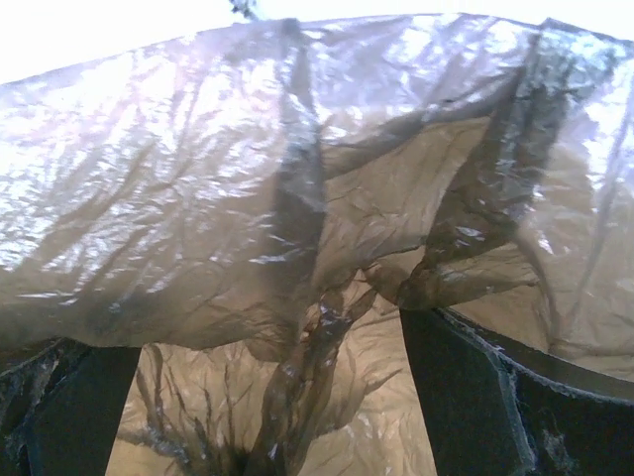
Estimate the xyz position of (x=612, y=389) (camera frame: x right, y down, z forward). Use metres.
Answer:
(0.048, 0.025, 0.073)

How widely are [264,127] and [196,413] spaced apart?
15.2cm

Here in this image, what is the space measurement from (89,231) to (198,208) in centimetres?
2.2

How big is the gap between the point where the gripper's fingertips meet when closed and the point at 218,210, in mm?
65

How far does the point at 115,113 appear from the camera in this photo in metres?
0.084

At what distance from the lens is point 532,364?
8.7 centimetres

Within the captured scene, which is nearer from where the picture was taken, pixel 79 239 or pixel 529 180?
pixel 79 239

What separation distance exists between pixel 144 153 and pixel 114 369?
0.067 metres

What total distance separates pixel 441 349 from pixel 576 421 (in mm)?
51

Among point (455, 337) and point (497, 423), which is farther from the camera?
point (455, 337)

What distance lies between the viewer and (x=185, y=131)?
3.38 inches

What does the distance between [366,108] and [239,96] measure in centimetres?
2.7

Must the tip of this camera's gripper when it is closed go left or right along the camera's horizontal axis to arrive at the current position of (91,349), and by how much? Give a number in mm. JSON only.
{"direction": "left", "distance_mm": 41}

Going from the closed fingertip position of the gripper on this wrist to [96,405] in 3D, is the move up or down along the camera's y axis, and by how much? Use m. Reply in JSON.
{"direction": "down", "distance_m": 0.021}

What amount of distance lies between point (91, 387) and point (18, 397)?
0.099ft

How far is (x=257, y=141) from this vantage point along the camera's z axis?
89 millimetres

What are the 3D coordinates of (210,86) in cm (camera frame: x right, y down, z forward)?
(-2.2, -3.2, 8.8)

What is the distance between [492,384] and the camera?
89 mm

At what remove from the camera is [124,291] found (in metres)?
0.087

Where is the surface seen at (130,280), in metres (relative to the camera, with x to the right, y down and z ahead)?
(-0.039, 0.009, 0.087)

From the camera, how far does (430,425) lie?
0.125m

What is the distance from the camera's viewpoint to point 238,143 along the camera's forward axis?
8.8cm

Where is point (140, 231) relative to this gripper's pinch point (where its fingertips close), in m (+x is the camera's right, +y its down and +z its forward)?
(-0.021, -0.023, -0.063)

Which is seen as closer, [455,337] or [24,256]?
[24,256]

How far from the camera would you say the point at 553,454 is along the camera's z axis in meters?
0.071
